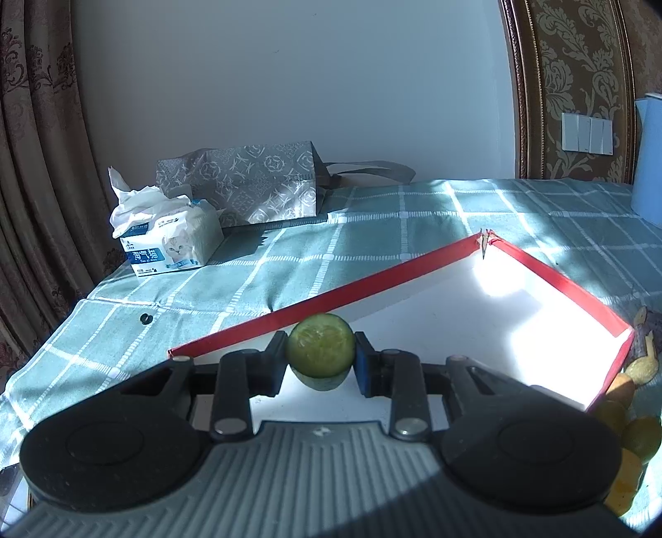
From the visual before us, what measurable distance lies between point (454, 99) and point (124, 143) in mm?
962

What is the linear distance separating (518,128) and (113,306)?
0.800 m

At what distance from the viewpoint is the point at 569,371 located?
16.2 centimetres

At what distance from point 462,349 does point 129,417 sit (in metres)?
0.218

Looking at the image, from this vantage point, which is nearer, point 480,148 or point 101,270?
point 480,148

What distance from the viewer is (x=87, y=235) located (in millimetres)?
773

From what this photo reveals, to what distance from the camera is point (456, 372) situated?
83mm

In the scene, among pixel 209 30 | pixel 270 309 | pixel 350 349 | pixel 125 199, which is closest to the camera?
pixel 350 349

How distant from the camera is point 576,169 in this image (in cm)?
52.3

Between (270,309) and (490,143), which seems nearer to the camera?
(270,309)

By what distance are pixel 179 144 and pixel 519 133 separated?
87.3 cm

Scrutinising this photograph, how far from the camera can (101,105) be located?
73.4cm

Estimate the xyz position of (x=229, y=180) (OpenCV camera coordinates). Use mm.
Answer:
(-147, -133, 473)

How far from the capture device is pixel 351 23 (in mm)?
547

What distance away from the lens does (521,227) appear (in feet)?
1.165

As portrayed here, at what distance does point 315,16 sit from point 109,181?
0.857 m

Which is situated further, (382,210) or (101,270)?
(101,270)

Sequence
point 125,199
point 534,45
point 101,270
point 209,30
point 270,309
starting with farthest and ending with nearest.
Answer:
point 101,270
point 209,30
point 534,45
point 125,199
point 270,309

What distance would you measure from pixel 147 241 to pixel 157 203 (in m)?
0.054

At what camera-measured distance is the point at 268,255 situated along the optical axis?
0.402 m

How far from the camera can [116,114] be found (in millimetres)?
746

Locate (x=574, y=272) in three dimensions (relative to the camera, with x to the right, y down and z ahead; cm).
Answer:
(27.6, 1.1, 25.3)

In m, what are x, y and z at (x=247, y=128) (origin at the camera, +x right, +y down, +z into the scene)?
(-0.190, -0.345, 0.726)
